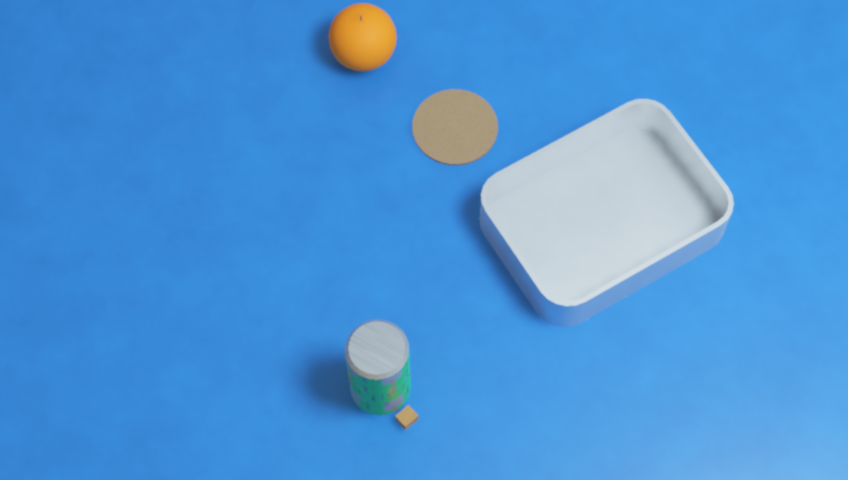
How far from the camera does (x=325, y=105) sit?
5.950 feet

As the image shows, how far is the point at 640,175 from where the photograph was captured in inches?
69.56

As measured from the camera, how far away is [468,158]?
69.96 inches

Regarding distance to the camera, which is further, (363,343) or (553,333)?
(553,333)

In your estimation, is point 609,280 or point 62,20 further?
point 62,20

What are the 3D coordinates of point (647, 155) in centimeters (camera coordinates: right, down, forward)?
(26.3, -9.9, 177.8)

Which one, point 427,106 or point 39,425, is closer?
point 39,425

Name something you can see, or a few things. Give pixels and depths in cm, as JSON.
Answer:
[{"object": "coaster", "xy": [455, 127], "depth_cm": 179.5}, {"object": "block", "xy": [407, 417], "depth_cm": 163.3}]

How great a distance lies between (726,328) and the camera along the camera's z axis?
1688 mm

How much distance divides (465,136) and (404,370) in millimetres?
351

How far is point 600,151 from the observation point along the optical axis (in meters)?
1.78

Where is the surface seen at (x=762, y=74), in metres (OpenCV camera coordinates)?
(0.409, -0.200, 1.828)

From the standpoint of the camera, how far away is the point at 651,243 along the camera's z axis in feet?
5.67

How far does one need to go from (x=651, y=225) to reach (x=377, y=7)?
1.359 ft

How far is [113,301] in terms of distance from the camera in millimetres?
1707

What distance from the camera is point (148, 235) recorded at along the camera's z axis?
174.2 cm

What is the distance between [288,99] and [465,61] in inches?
8.64

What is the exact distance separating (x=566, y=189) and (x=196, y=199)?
43.1cm
